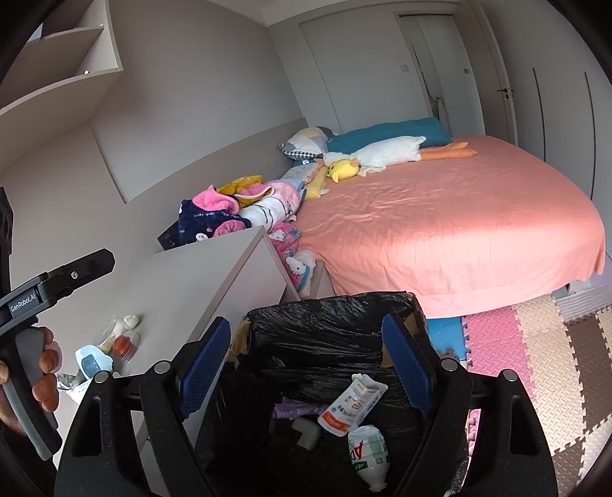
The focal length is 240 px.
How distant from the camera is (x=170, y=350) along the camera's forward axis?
0.973ft

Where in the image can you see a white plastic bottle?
(367, 459)

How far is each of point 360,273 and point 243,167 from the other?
95.8 cm

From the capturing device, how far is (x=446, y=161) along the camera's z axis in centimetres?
123.0

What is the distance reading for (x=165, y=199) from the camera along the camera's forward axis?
2.630 feet

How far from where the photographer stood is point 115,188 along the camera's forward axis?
0.59 metres

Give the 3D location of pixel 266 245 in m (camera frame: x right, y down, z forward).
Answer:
(-0.095, -0.028, 0.554)

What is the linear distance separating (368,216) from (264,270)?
64.5cm

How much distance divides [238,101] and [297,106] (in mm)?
1403

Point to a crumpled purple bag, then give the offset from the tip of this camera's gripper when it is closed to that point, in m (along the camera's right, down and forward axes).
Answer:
(295, 411), offset (-0.025, 0.288, 0.287)

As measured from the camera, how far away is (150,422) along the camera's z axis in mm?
44

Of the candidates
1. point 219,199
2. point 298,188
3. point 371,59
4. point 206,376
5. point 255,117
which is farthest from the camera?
point 371,59

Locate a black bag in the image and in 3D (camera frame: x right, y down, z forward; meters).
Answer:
[329, 325], at (0.041, 0.123, 0.409)

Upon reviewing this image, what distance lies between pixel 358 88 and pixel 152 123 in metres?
2.48

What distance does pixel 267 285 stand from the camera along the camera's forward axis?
0.54 meters

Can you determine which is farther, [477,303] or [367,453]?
[477,303]

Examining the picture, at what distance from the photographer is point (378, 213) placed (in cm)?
100.7

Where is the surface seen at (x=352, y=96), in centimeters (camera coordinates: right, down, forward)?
(55.5, -194.1, 233.3)

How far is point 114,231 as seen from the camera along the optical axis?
584mm

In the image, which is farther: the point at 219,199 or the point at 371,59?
the point at 371,59

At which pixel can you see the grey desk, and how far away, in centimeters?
[199, 283], 43.0 centimeters
